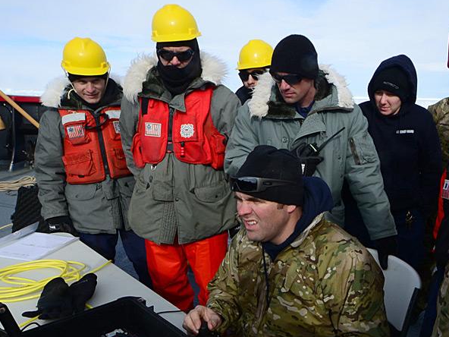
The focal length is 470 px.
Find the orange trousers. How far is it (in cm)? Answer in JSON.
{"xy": [177, 268], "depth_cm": 191.7}
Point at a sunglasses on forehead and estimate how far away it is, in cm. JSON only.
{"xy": [255, 184], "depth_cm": 120.9}
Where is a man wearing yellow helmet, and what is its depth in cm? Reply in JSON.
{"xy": [180, 157], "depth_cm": 176.6}
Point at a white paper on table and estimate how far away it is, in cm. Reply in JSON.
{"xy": [32, 246], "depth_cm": 164.9}
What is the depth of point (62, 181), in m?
1.97
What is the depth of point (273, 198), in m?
1.22
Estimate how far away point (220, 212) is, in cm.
184.3
